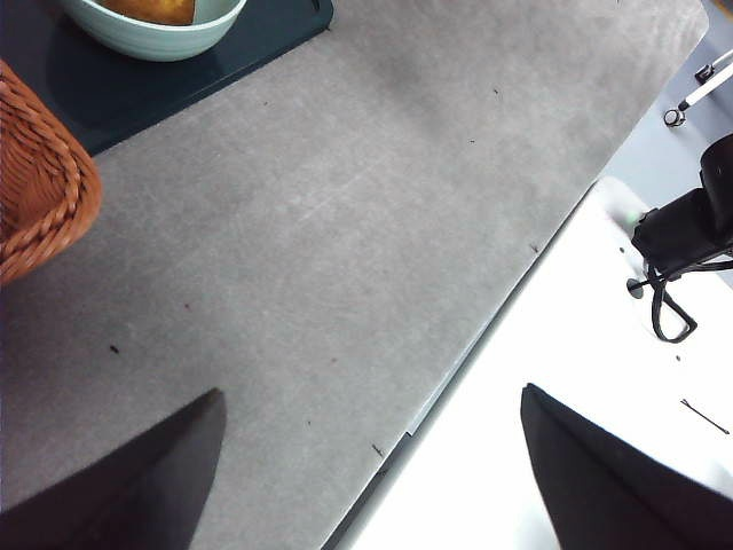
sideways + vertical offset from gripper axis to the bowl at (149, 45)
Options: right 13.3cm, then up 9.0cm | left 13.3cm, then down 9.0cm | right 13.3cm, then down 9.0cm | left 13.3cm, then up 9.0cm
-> left 13.3cm, then up 9.0cm
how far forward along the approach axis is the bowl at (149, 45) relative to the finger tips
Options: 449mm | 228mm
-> 228mm
